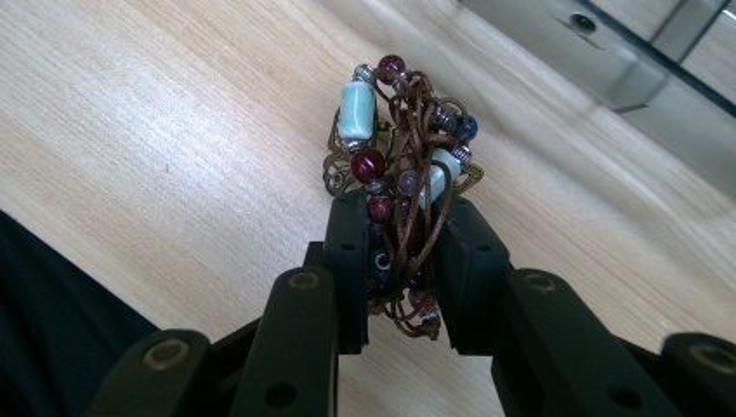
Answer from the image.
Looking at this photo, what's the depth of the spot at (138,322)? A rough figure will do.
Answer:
15 cm.
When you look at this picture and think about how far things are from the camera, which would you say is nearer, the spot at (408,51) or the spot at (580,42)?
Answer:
The spot at (580,42).
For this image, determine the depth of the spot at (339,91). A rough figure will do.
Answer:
13 cm.
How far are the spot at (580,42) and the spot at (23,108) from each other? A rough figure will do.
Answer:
19 cm.
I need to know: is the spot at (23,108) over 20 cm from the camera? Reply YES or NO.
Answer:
NO.
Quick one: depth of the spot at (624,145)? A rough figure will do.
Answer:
13 cm.
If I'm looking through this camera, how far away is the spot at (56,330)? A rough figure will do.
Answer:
16 cm.
